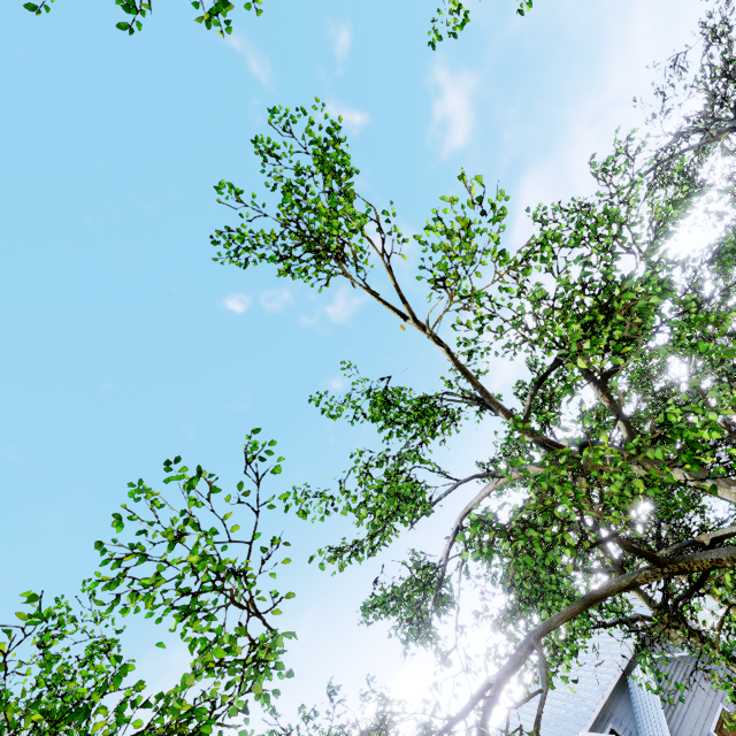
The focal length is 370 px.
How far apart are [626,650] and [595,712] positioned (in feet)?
15.5

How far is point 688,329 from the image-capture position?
22.5 ft

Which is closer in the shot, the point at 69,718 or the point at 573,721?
the point at 69,718

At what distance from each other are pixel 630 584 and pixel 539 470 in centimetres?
280

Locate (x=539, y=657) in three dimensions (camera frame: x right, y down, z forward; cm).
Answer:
(288, 485, 617)

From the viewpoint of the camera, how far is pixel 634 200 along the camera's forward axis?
790 centimetres

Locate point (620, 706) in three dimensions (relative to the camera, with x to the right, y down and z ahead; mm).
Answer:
(14458, 19398, 21078)

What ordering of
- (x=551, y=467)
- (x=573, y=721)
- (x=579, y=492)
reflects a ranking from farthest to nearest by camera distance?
(x=573, y=721), (x=551, y=467), (x=579, y=492)

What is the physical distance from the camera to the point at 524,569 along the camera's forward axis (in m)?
8.91

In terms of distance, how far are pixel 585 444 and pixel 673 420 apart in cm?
483

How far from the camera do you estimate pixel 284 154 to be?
27.0 ft

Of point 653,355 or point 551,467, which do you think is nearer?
point 551,467

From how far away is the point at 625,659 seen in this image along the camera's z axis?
22.5m

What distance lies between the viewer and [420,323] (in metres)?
8.15

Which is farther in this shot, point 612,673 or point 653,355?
point 612,673

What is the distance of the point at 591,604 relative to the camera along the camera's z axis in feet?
21.1

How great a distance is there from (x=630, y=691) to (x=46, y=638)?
30.3 meters

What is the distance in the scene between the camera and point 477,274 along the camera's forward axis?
6609 millimetres

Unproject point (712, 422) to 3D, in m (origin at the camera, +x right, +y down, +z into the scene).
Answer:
(3.49, 0.55, 3.73)

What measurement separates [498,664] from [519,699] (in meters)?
25.1

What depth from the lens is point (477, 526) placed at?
4.14 metres

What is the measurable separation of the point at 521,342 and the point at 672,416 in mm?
4112

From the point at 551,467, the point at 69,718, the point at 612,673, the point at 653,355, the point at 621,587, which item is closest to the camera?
the point at 69,718
